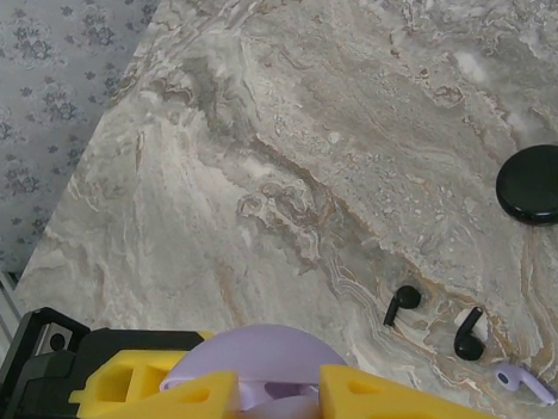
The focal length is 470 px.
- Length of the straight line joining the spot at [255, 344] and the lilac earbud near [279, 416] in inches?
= 0.8
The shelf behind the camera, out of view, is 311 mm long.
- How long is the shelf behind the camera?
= 311 mm
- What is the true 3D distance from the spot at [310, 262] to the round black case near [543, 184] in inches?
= 6.8
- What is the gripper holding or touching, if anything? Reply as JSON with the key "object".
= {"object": "rounded lilac case"}
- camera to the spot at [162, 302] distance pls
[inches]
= 18.0
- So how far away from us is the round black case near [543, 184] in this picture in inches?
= 10.7
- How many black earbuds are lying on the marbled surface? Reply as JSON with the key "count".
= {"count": 2}
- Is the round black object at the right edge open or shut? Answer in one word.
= Shut
